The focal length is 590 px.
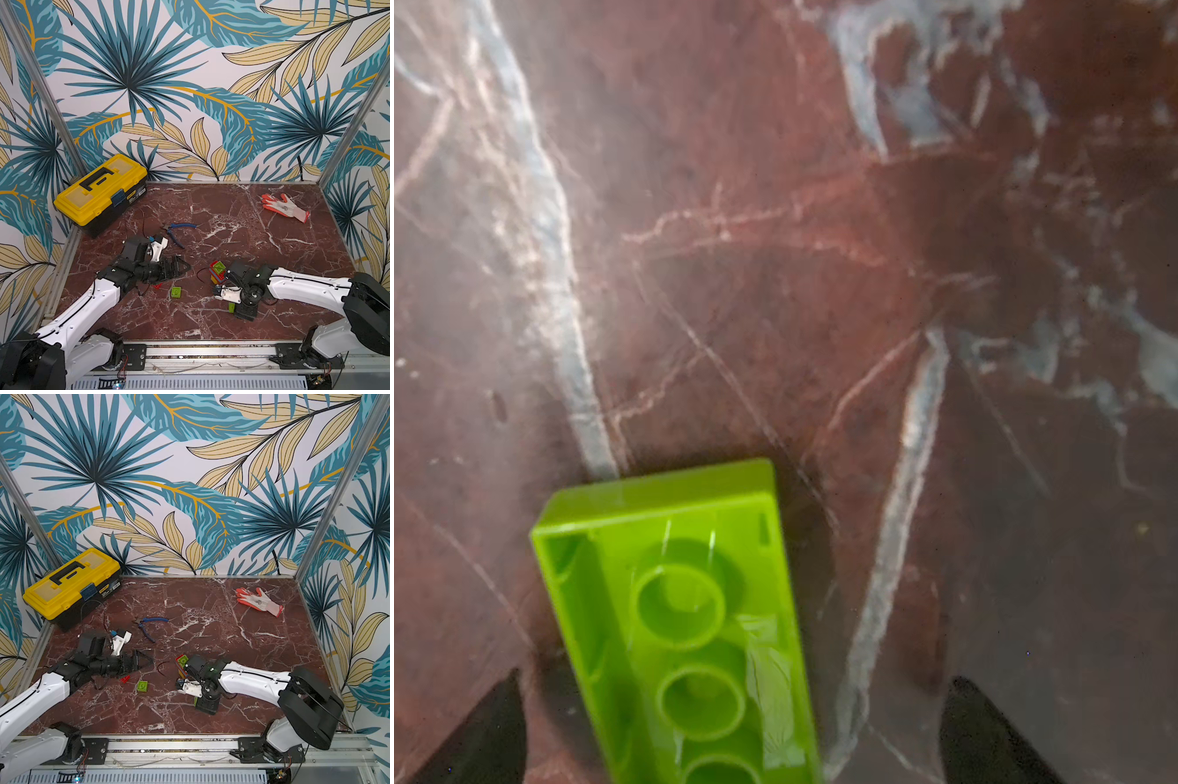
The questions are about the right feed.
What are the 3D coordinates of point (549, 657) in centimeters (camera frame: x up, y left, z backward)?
(-4.2, 4.1, -9.9)

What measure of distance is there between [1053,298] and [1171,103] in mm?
24

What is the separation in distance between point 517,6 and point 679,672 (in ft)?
0.273

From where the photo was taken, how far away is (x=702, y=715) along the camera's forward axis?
3.55 inches

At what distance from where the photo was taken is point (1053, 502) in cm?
9.4

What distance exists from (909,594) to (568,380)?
62 millimetres

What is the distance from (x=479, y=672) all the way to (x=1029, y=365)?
100mm

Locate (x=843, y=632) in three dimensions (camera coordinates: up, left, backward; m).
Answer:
(-0.037, -0.009, -0.100)

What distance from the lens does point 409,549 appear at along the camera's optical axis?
0.298 feet

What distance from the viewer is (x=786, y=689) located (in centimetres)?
9.1

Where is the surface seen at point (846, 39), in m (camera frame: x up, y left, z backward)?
(0.039, -0.007, -0.070)

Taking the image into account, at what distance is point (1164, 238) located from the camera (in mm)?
81

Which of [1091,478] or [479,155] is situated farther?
[1091,478]

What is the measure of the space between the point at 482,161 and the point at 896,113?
0.172ft

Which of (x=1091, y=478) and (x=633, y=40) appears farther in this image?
(x=1091, y=478)

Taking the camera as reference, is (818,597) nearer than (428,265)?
No

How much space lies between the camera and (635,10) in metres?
0.067

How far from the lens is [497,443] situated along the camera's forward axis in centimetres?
8.5

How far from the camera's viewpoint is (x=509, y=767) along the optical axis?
0.088m

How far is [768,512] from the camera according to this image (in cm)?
7.6
